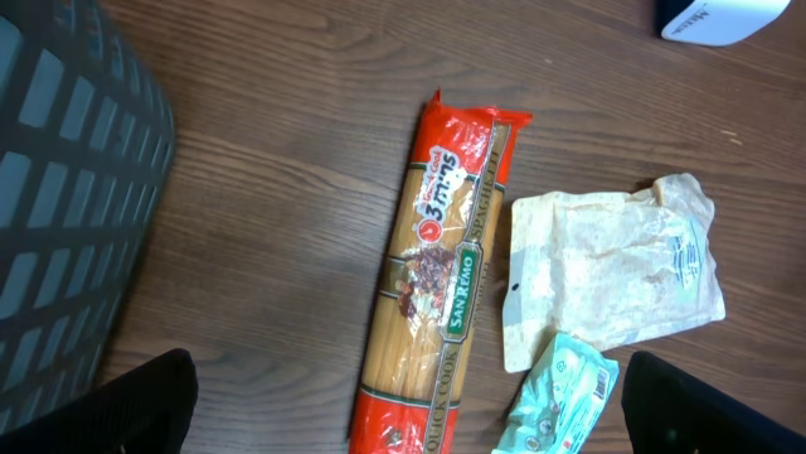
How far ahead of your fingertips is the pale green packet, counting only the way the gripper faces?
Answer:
17.8 cm
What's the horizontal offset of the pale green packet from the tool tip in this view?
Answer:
right by 13.8 cm
